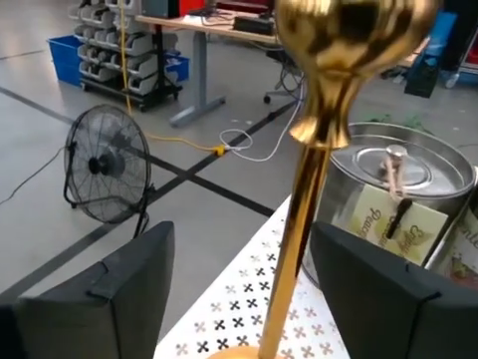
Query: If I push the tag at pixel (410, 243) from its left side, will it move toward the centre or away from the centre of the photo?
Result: away from the centre
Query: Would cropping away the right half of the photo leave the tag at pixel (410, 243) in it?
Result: no
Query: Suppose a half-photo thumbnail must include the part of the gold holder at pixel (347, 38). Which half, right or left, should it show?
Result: right
